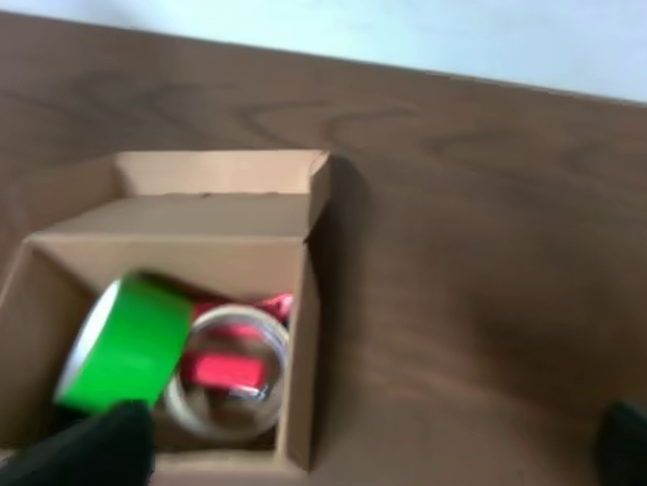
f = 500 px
Q1. Given the green roll seen at (117, 345) and pixel (457, 229), return the one farther from the camera.
A1. Pixel (457, 229)

Q2. is pixel (434, 368) further away than 90 cm from cam
Answer yes or no.
A2. No

Q3. Which sits further from the lens, pixel (483, 242) or pixel (254, 29)?
A3. Pixel (254, 29)

